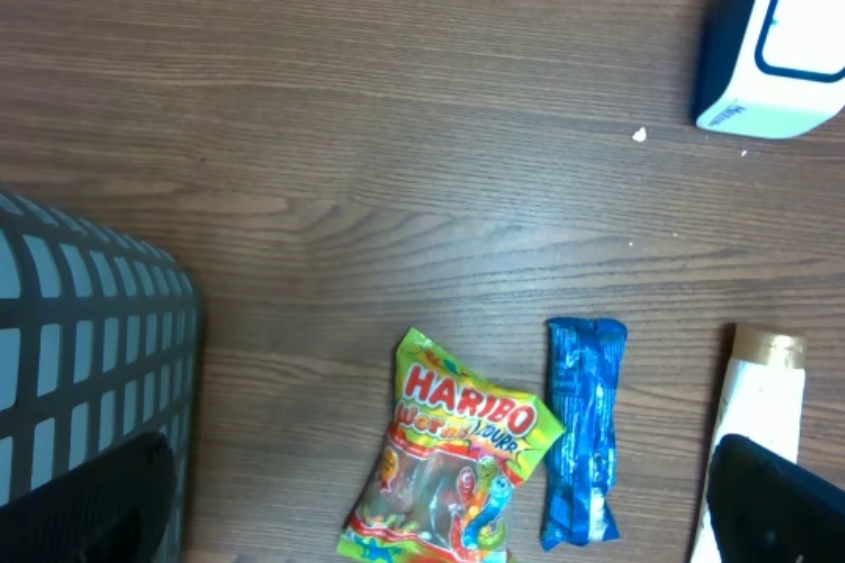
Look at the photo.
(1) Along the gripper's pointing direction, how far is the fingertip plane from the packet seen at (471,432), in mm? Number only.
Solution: 217
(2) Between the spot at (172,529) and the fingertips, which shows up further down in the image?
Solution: the spot at (172,529)
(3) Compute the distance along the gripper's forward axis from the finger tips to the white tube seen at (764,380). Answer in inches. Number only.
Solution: 9.3
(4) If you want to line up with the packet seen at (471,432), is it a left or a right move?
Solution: right
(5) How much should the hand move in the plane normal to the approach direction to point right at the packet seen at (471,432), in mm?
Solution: right by 28, down by 191
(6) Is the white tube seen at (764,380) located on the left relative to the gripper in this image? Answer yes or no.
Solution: no
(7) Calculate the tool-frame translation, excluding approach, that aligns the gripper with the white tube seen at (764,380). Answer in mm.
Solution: right by 248, down by 160
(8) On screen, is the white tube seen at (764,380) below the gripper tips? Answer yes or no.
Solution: no
